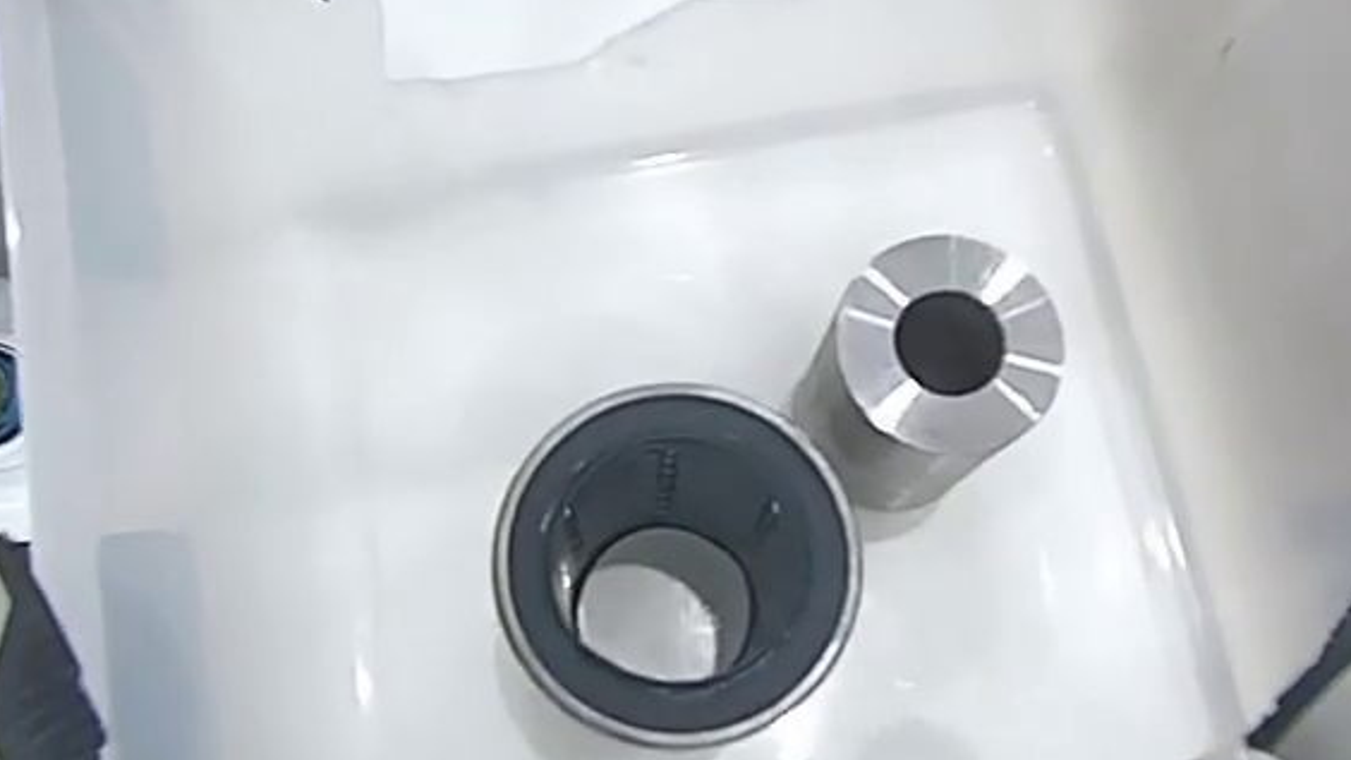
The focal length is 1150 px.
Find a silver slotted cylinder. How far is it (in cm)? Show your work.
Position in the image: (942, 358)
Edges: (860, 270), (993, 455)
Size in the image = sqrt((993 - 860)^2 + (455 - 270)^2) = 228 px
Physical size: about 3.7 cm
Depth = focal length * physical size / size in the image = 1150 * 3.7 / 228 = 18.7 cm
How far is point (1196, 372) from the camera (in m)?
0.22
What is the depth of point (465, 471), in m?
0.23
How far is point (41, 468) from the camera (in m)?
0.13
